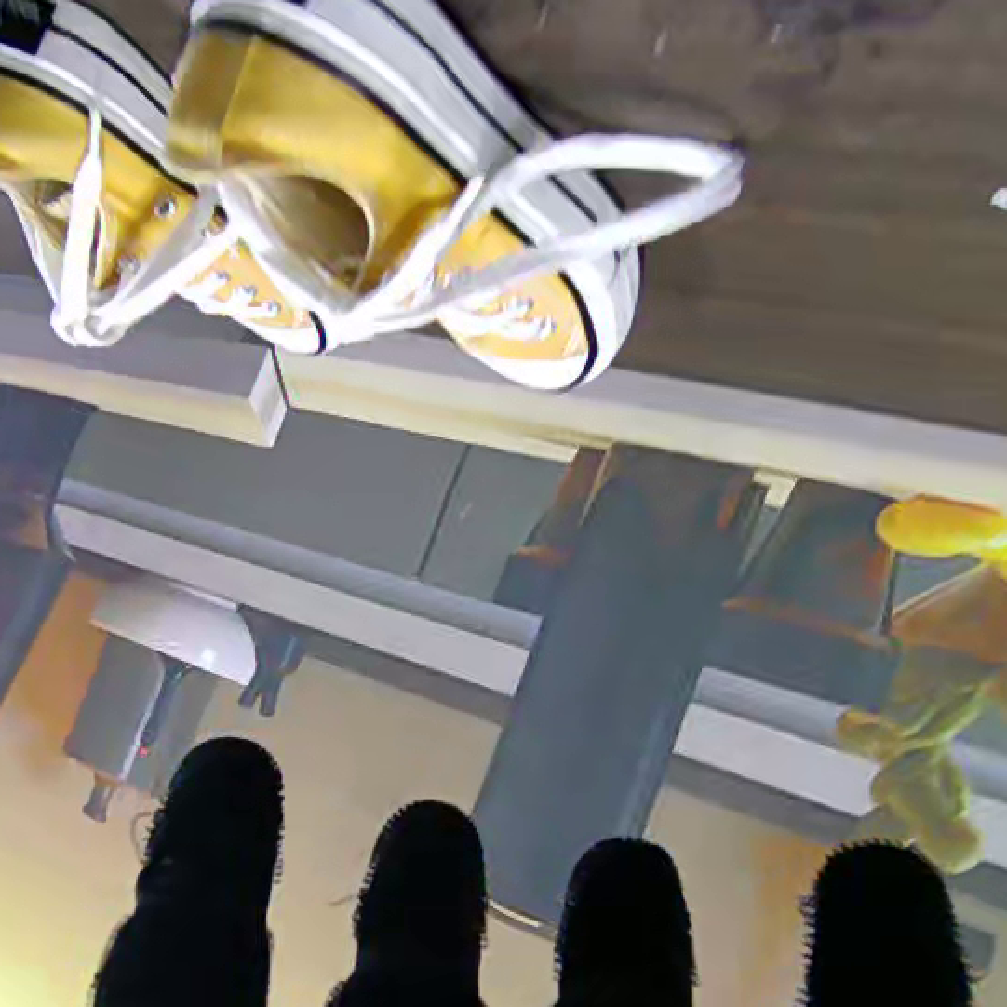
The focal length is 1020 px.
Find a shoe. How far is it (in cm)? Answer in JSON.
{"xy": [425, 213], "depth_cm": 29.6}
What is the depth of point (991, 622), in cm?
42.5
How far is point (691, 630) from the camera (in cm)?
48.9
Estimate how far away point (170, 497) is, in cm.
67.2
